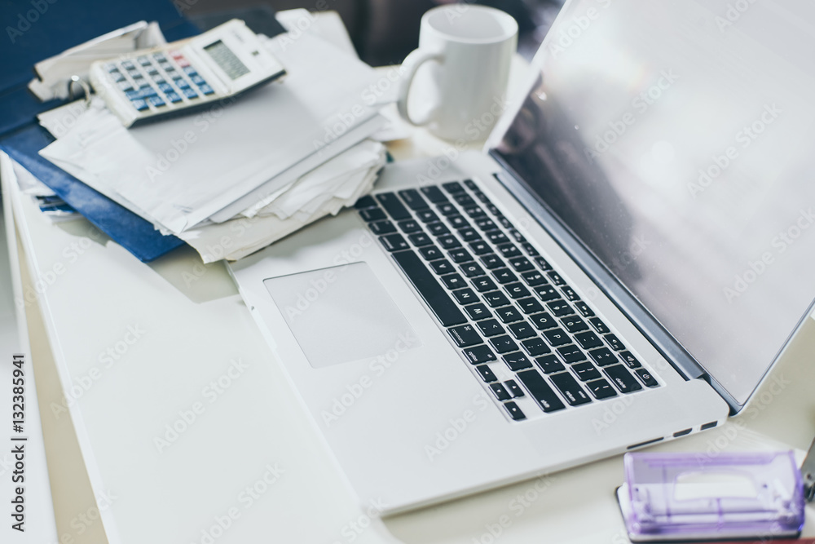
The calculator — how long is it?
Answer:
6 inches
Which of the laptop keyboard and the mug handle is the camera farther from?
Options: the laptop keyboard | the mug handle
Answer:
the mug handle
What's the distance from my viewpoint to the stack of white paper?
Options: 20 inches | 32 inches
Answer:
32 inches
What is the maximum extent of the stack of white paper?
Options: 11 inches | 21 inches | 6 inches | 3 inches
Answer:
11 inches
